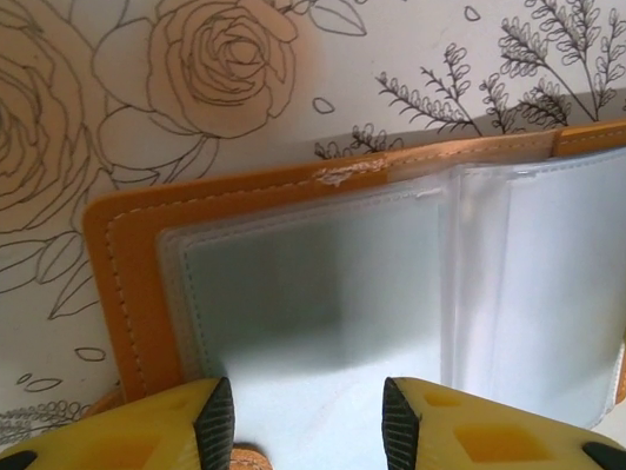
Taking depth into account, what's the distance between the surface at (71, 309) and the surface at (577, 164)?
(A) 5.7cm
(B) 11.5cm
-> (B)
Taking depth into account, what's the distance between the surface at (218, 269) and the surface at (61, 461)?
(A) 7.1cm
(B) 3.8cm
(C) 2.0cm
(D) 1.1cm
-> (B)
Taking depth into account, what's the distance between the surface at (44, 269) and the surface at (354, 424)?
(A) 14.9cm
(B) 28.6cm
(C) 7.8cm
(D) 4.1cm
-> (C)
Which is nearer to the camera, would you say: the surface at (577, 164) or the surface at (71, 309)?
(A) the surface at (71, 309)
(B) the surface at (577, 164)
-> (A)
Please compare the surface at (354, 424) and the surface at (218, 269) and say which is nearer to the camera.
(A) the surface at (354, 424)
(B) the surface at (218, 269)
-> (B)
How far does the surface at (61, 461) lie from the point of view of this shot?
(A) 6.0cm
(B) 8.7cm
-> (A)
Judge whether the surface at (355, 315) lies more than 20cm away from the camera.
(A) No
(B) Yes
-> (A)
What is the distance between the camera and the surface at (44, 269)?
(A) 7.9cm
(B) 1.1cm
(C) 2.2cm
(D) 4.1cm
-> (A)
